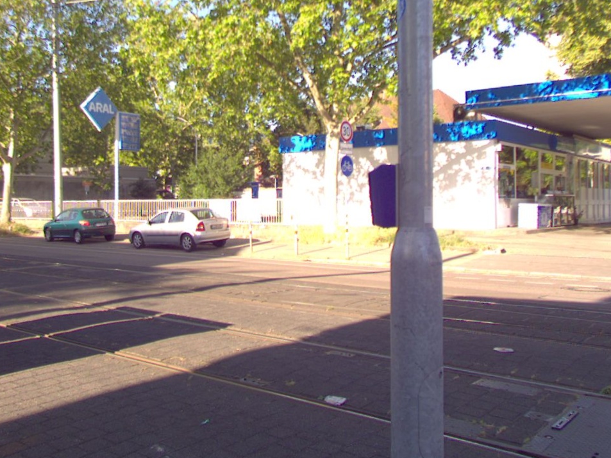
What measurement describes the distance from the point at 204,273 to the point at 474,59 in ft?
40.8

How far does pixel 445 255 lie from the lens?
17903 mm

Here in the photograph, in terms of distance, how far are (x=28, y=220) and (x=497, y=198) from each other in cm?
2498

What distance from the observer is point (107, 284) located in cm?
1091

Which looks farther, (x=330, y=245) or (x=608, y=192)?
(x=608, y=192)

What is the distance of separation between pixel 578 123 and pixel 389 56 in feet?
39.9

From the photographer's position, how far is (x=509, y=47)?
63.1 feet

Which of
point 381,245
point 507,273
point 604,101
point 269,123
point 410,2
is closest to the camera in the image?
point 410,2

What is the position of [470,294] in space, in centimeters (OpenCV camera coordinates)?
(243, 93, 986)

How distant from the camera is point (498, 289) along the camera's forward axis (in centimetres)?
1088

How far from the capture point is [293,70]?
23854mm

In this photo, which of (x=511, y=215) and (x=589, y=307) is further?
(x=511, y=215)

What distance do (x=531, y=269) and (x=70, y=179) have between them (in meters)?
51.2

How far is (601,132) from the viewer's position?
32.4 meters

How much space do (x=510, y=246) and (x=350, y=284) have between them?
10.0 meters

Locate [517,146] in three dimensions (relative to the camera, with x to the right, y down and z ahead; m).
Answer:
(8.02, -3.10, 25.23)

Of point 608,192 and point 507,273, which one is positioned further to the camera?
point 608,192

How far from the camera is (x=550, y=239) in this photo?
20712 mm

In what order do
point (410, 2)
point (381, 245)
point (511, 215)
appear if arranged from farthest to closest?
point (511, 215) → point (381, 245) → point (410, 2)

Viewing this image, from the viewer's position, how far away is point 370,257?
18117 millimetres

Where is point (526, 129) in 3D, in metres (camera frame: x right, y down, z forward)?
(8.60, -3.84, 25.84)

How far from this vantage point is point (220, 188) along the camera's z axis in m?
31.9

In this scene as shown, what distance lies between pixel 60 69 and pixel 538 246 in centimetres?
2454
